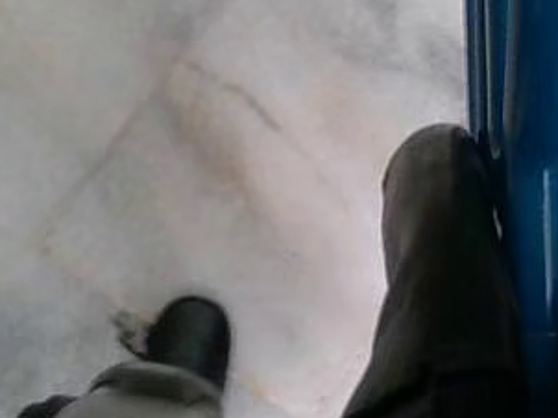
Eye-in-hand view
Prompt: I'd like the distance from the camera to point 261,261.
Response: 0.641 metres

Prompt: Compute the norm of the vector from point 71,117 to point 529,206.
Response: 0.612 metres

Prompt: Less than 0.3 metres between the lens and point 98,121?
Response: No

Prompt: For this image, determine the depth of point 529,206.
Response: 0.068 metres

Prompt: What is the depth value of point 71,117?
Response: 0.646 metres

